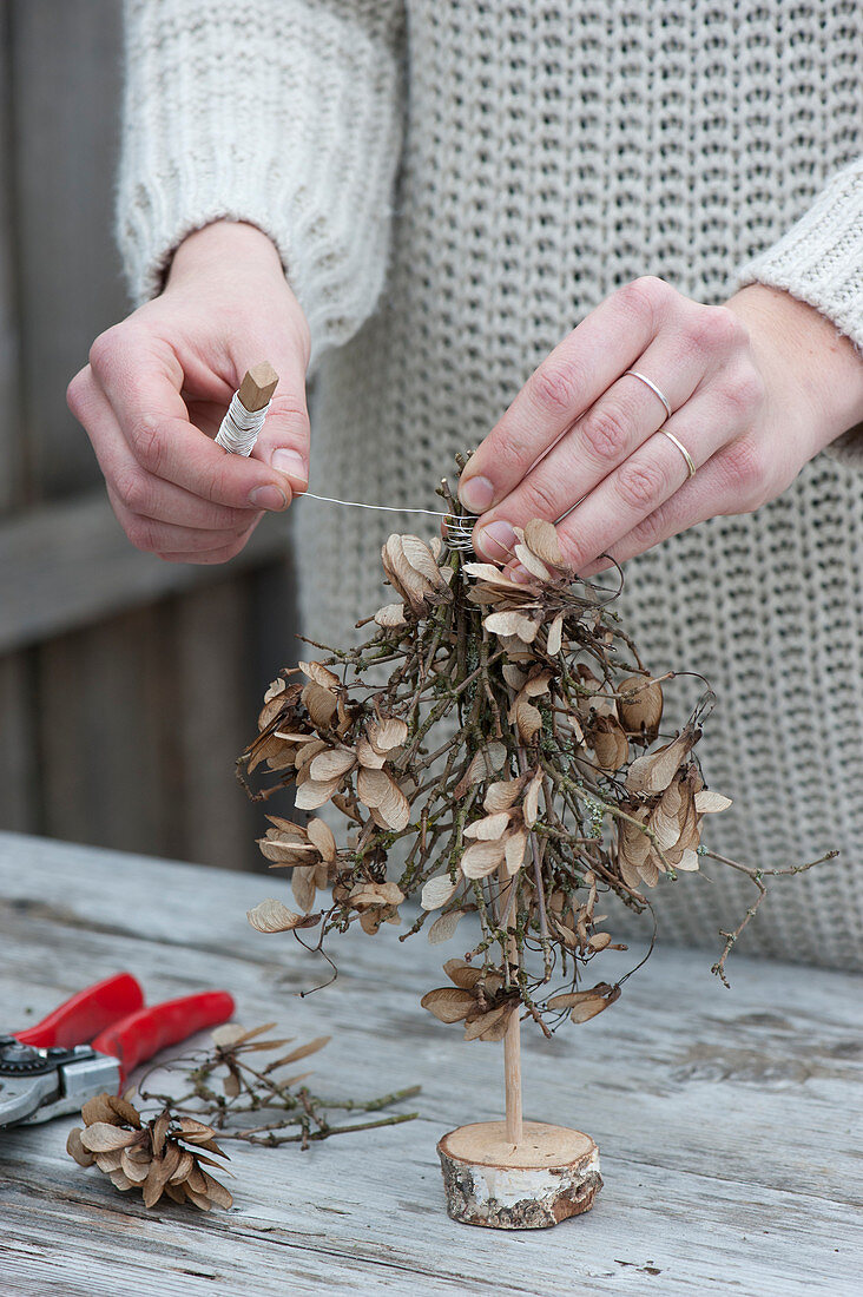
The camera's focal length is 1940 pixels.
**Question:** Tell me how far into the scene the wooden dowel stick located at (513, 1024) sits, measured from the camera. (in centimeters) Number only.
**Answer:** 58.9

